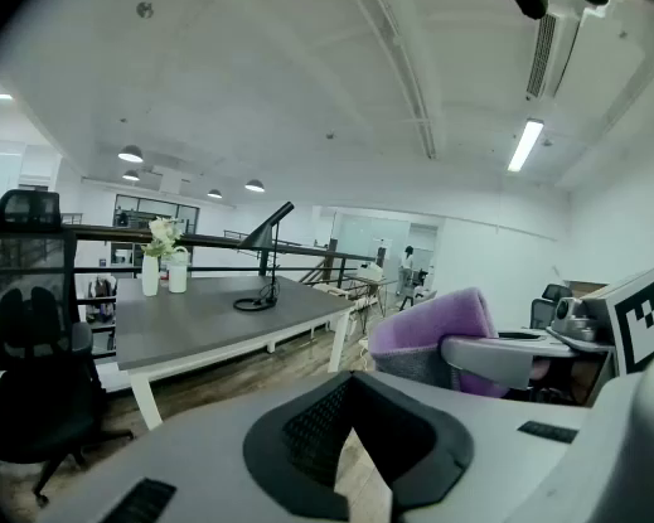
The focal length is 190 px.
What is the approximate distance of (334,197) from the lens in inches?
181.20

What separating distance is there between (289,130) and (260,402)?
4546 mm

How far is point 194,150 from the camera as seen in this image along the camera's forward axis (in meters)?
4.205

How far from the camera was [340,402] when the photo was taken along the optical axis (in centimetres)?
8.0

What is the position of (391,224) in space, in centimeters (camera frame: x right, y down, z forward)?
(187.3, -110.1, 534.5)

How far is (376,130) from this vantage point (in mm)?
3228

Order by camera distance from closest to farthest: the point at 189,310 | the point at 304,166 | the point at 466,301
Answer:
the point at 466,301
the point at 189,310
the point at 304,166

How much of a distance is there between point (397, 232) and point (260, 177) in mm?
4434

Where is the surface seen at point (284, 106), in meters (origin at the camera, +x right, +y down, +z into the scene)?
(-0.817, -2.731, 2.863)

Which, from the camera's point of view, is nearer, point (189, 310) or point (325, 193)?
point (189, 310)

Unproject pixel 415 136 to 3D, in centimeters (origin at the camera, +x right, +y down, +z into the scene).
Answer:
(160.6, -242.0, 303.9)

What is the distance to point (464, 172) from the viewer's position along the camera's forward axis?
3097 millimetres

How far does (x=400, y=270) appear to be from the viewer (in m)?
5.189

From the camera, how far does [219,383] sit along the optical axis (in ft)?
3.792

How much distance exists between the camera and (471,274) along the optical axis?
306.2cm

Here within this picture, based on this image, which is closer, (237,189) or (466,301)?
(466,301)

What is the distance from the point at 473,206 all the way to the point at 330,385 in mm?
4245

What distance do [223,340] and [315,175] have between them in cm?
497.6

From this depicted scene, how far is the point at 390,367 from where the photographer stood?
0.157 meters

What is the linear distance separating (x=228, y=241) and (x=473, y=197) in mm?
4106

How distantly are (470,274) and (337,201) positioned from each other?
341.8 cm

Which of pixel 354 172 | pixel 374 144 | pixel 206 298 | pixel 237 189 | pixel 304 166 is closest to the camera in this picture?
pixel 206 298
